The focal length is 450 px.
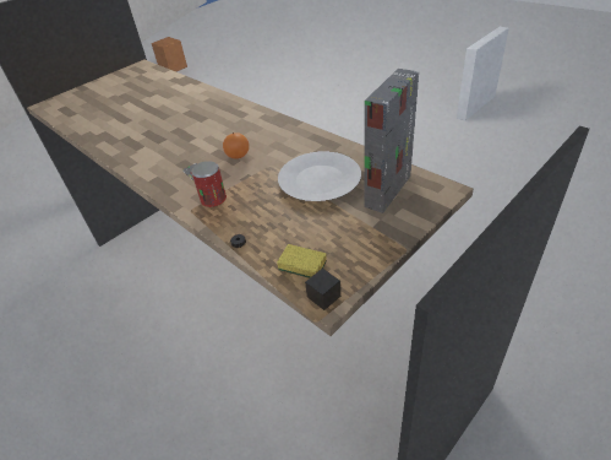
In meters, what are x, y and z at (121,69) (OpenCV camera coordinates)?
(-0.865, -0.755, 2.059)

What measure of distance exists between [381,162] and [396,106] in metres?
0.133

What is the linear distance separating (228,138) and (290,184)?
10.53 inches

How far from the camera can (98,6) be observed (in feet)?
6.148

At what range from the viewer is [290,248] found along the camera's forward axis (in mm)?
1054

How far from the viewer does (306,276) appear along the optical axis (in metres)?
1.017

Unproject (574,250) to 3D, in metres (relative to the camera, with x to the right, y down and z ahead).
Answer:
(1.232, 0.094, 2.095)

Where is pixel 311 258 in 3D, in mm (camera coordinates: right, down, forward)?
(14, 64, 1025)

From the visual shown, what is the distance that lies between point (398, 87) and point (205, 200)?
0.581 metres

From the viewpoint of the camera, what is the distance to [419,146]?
2.828 m

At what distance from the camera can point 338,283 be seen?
93.9 cm

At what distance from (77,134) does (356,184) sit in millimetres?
1088

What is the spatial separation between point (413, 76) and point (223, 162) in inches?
25.21

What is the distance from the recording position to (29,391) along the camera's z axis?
5.876ft

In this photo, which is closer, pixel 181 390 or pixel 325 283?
pixel 325 283

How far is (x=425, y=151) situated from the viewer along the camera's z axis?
278.2 cm

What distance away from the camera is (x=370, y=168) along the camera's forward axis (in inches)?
42.78

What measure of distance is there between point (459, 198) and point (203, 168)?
2.222 ft

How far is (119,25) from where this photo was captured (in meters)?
1.970
